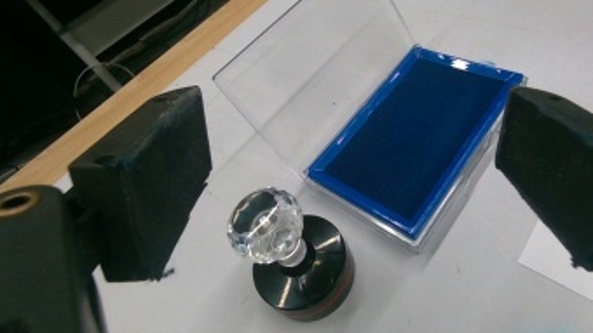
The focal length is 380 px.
the faceted crystal knob width: 33 mm
